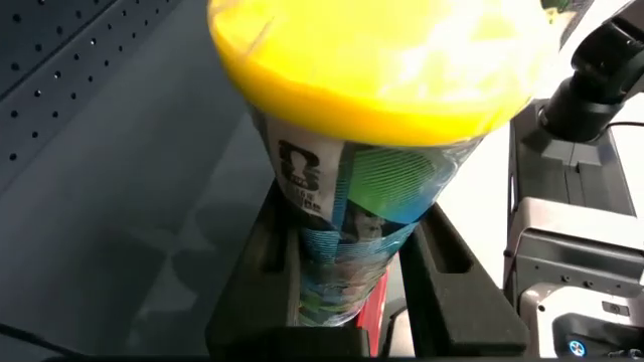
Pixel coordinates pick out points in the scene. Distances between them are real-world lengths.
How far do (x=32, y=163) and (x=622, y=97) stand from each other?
66.5 centimetres

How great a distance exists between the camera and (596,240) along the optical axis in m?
0.416

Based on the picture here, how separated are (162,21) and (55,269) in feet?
1.020

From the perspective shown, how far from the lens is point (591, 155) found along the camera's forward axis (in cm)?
48.3

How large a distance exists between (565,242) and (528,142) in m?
0.164

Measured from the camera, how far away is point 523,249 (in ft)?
1.443

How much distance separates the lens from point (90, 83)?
12.83 inches

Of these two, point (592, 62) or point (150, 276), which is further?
point (592, 62)

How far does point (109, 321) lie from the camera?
0.219 metres

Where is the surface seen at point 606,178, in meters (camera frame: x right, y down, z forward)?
(0.400, -0.012, 0.467)

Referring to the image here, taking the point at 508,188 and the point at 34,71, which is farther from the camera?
the point at 508,188

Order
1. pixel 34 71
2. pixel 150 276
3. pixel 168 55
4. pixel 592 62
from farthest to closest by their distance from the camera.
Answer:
pixel 592 62 → pixel 168 55 → pixel 34 71 → pixel 150 276

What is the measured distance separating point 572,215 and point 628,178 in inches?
4.99

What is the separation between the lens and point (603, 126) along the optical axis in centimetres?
46.8

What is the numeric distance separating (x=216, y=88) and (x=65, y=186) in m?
0.160

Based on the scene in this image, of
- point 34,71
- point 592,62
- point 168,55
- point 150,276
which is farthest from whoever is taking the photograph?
point 592,62

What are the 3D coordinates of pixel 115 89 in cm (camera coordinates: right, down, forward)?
(-21.0, -9.9, 33.6)

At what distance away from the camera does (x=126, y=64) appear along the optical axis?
357 millimetres

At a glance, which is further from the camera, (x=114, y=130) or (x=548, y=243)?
(x=548, y=243)

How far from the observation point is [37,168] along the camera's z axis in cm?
27.9

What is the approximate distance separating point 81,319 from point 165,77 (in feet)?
0.788

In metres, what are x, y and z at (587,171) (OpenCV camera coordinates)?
(0.379, -0.022, 0.474)

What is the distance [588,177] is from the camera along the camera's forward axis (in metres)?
0.469
